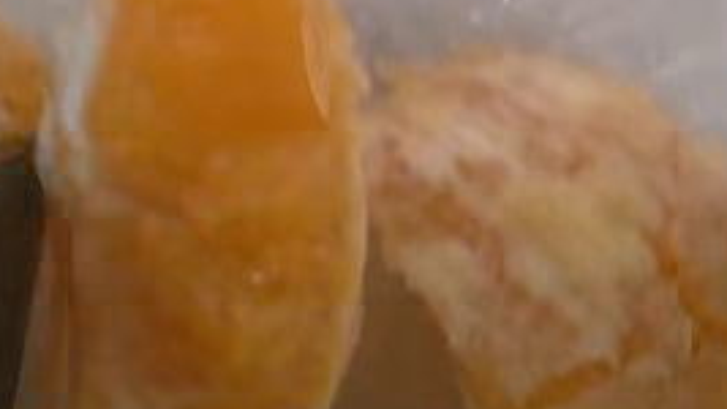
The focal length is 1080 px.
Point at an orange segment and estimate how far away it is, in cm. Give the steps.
Position in the image: (205, 121)
Endpoints: (71, 241), (362, 243)
Size in the image = √((362 − 71)² + (243 − 241)²) = 291 px
True size ≈ 2.4 cm
Depth = focal length × true size / size in the image = 1080 × 2.4 / 291 = 8.9 cm
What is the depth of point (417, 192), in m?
0.091
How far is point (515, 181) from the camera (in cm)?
9.2
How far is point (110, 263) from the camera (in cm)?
8.7
